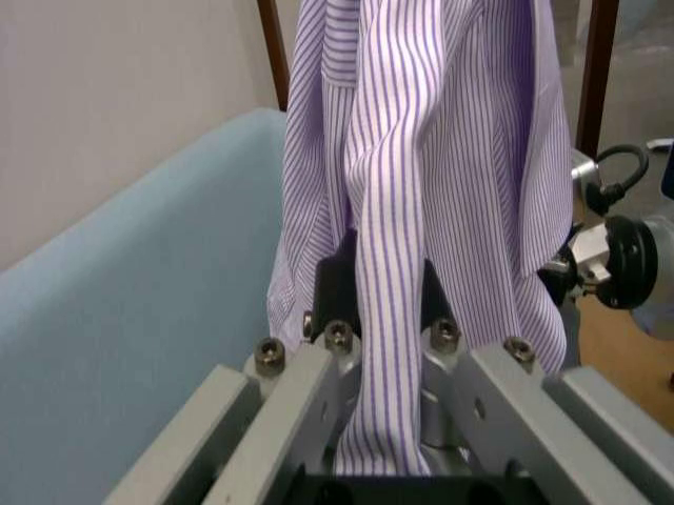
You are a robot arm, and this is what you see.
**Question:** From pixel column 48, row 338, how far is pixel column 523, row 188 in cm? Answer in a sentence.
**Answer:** Pixel column 48, row 338 and pixel column 523, row 188 are 53.8 cm apart.

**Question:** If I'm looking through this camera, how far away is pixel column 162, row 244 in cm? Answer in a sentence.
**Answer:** Looking through the camera, pixel column 162, row 244 is about 57.5 cm away.

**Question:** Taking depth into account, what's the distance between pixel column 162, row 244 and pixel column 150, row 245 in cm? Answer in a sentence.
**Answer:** The distance of pixel column 162, row 244 from pixel column 150, row 245 is about 2.3 cm.

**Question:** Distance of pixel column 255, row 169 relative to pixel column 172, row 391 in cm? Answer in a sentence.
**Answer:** Measured point to point, pixel column 172, row 391 and pixel column 255, row 169 are 38.9 cm apart.

